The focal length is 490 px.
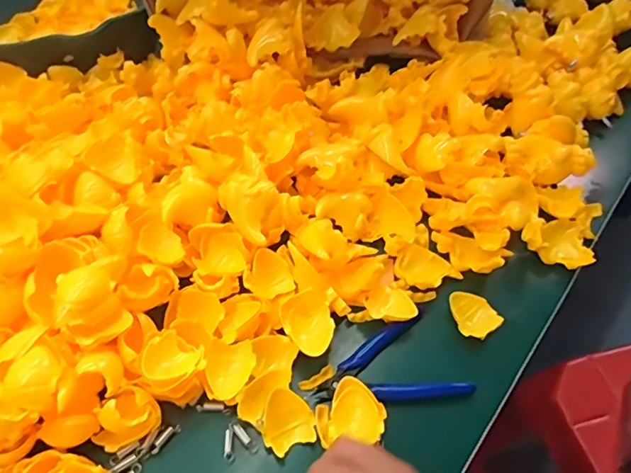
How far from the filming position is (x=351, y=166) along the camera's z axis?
0.483 metres

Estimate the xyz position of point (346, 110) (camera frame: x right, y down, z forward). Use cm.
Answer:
(3.4, -13.9, 53.4)

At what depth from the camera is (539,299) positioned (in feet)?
1.444

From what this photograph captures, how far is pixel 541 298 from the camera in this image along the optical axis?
44.1 centimetres

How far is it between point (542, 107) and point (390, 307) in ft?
1.083

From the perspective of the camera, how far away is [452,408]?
1.277ft

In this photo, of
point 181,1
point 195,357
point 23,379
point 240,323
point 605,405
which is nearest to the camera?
point 23,379

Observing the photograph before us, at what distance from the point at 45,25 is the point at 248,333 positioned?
0.564 meters

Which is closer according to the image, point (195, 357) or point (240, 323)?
point (195, 357)

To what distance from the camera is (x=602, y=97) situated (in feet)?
1.921

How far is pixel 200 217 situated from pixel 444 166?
0.241 m

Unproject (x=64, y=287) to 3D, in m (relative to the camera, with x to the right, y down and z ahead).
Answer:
(-0.179, 0.036, 0.347)

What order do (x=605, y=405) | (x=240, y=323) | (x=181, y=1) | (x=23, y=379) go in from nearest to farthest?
(x=23, y=379)
(x=240, y=323)
(x=181, y=1)
(x=605, y=405)

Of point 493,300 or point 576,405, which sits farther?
point 576,405

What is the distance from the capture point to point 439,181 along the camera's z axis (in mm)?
495

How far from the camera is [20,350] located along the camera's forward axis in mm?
324

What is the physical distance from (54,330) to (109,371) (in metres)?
0.047

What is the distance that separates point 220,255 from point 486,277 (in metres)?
0.244

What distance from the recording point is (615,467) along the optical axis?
22.99 inches

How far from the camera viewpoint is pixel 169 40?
55.5 centimetres

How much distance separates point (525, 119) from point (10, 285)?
549 mm

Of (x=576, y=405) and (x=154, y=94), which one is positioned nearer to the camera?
(x=154, y=94)

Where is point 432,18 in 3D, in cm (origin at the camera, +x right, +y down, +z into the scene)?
(14.5, -27.0, 60.0)
